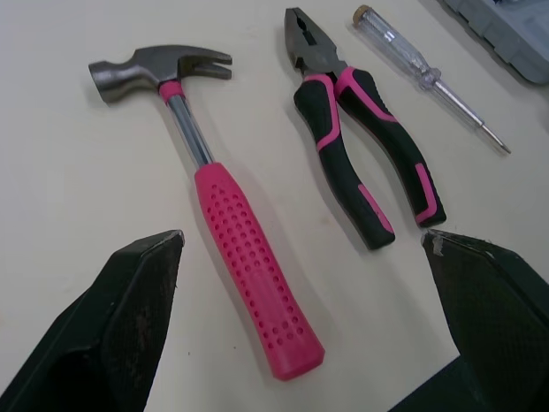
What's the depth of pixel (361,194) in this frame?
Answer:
Maybe 0.171 metres.
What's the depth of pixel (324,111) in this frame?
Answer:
Maybe 0.185 metres.
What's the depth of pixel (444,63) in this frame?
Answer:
Maybe 0.227 metres.
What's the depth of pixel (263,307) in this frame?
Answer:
Maybe 0.146 metres.
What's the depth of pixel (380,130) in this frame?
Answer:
Maybe 0.191 metres.
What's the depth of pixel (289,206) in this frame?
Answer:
Maybe 0.177 metres.
